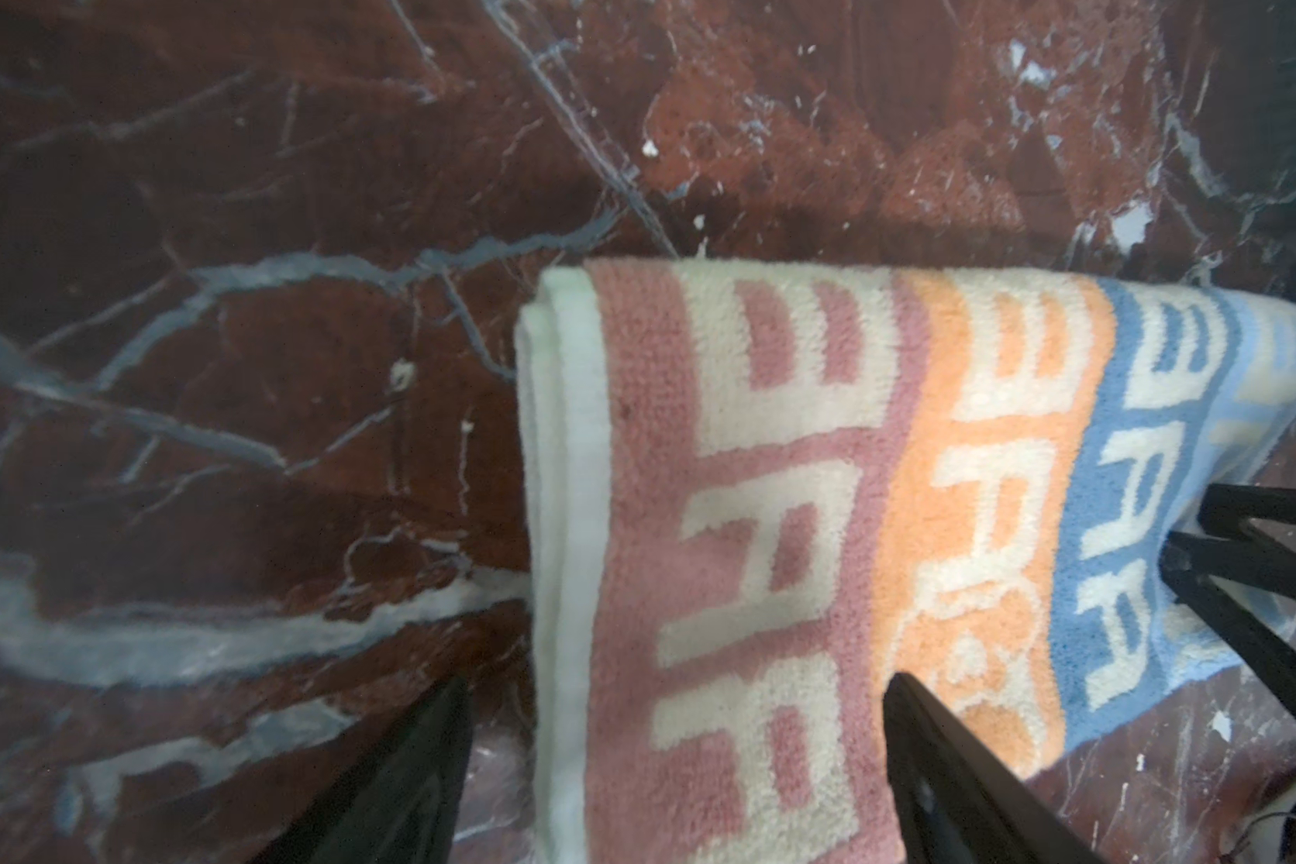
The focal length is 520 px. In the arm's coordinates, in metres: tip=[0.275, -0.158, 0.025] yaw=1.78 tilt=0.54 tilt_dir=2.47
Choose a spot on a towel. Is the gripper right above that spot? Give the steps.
Towel: at (860, 476)
Going straight down, the gripper lands at: (670, 710)
Gap right in the image ~ 0.038 m
Gap up in the image ~ 0.037 m
Image right, in the arm's axes = (cos(yaw), sin(yaw)) = (cos(1.78), sin(1.78)) = (-0.208, 0.978)
Image up, in the arm's axes = (-sin(yaw), cos(yaw)) = (-0.978, -0.208)
Move = gap right * image right + gap up * image up = 0.038 * (-0.208, 0.978) + 0.037 * (-0.978, -0.208) = (-0.044, 0.029) m
Goal = tip + move = (0.275, -0.158) + (-0.044, 0.029) = (0.231, -0.129) m
Length of the move = sqrt((-0.044)**2 + 0.029**2) = 0.053 m
Lined up (within 0.02 m)? 0.053 >= 0.02, so no
